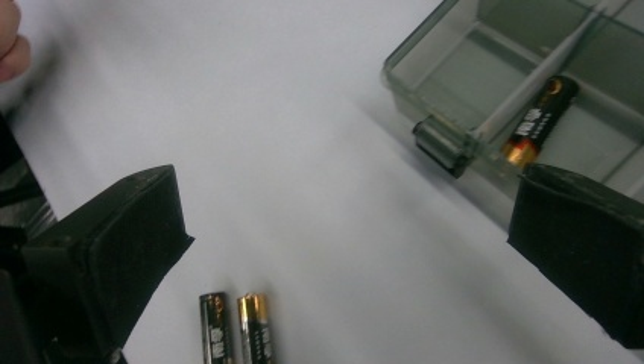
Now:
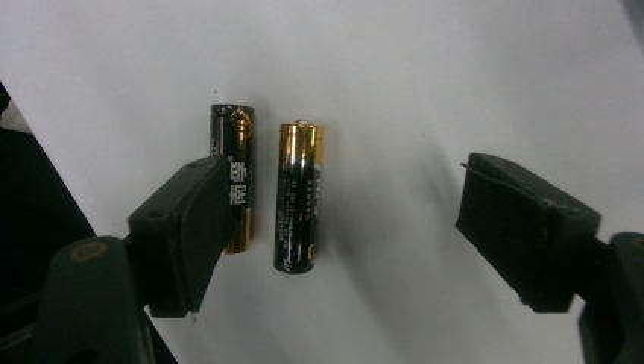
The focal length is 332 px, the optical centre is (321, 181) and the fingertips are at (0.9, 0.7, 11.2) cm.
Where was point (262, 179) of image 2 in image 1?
[234, 337]
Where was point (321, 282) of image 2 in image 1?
out of view
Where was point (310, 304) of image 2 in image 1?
out of view
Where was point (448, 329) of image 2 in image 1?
out of view
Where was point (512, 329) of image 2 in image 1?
out of view
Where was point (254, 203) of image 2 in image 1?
[233, 355]
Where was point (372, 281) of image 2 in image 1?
out of view
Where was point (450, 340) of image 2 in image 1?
out of view
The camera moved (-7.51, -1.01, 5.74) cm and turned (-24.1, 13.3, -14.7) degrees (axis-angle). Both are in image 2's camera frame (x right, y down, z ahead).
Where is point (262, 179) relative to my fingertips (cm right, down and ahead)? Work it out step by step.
Match in image 1: (234, 337)
Lens distortion: small
With the camera's turn undone = (234, 337) rotated by (24.1, -13.3, 14.7) degrees = (136, 159)
Disparity in x = 136 − 262 = -126 px
Pixels from centre = 136 − 321 = -185 px
Depth = (focal length × move right − pixels from centre × move ahead) / disparity = (332 × (-7.51) − (-185) × 5.74) / (-126) = (-2493.32 − (-1061.9)) / (-126) = -1431.42 / (-126) = 11.4 cm
Right of the camera = (x − centre x) × depth / focal length = (262 − 321) × 11.4 / 332 = -2.0 cm
Down from the camera = (y − centre y) × depth / focal length = (179 − 181) × 11.4 / 332 = -0.1 cm
From the fingertips = (right, down, depth) − fingertips = (-2.0, -0.1, 11.4) − (0.9, 0.7, 11.2) = (-2.9, -0.8, 0.2) cm
Between the fingers? maybe
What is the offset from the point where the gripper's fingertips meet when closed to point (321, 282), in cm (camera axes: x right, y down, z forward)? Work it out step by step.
Match in image 1: out of view, so can't triangulate
Estimated depth ≈ 12.3 cm
Right of the camera = (x − centre x) × depth / focal length = (321 − 321) × 12.3 / 332 = 0.0 cm
Down from the camera = (y − centre y) × depth / focal length = (282 − 181) × 12.3 / 332 = 3.7 cm
From the fingertips = (right, down, depth) − fingertips = (0.0, 3.7, 12.3) − (0.9, 0.7, 11.2) = (-0.9, 3.0, 1.1) cm
Between the fingers? no
